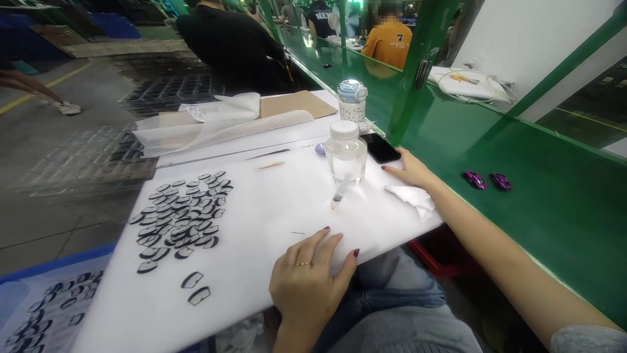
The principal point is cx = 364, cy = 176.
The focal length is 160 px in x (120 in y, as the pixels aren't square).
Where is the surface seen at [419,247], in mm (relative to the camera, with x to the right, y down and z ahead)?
(285, 491, 807)

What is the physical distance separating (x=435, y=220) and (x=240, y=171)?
0.462 meters

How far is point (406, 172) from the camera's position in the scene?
346 mm

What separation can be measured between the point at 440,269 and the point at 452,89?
1228 millimetres

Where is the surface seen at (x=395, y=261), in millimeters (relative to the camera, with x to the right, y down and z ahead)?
(76, 272, 375)

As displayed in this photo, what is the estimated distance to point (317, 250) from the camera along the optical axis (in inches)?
7.73

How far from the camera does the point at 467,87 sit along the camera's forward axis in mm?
824

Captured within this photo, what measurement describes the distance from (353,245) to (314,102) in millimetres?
694

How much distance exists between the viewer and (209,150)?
16.69 inches

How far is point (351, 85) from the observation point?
1.276 ft

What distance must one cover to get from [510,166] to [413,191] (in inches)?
36.61

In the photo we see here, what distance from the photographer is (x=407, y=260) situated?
39.3cm

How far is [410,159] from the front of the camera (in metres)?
0.355

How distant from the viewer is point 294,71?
1160 millimetres

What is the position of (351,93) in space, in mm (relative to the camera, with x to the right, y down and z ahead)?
(-31, -268, 382)

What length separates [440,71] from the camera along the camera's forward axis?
0.937 m

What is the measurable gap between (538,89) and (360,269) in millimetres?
1014

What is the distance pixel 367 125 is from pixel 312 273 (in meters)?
0.444
